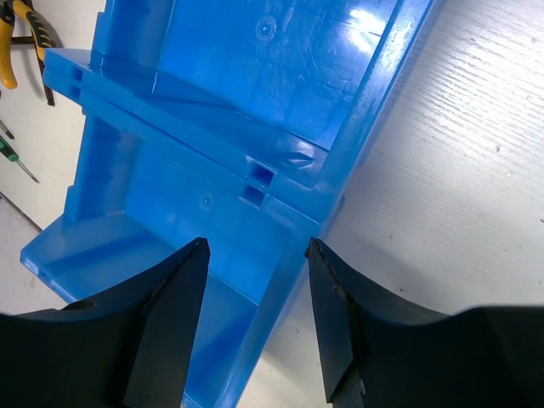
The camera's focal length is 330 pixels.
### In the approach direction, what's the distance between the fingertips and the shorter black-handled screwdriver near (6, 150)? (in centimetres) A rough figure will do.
24 cm

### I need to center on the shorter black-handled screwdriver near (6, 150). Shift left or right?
left

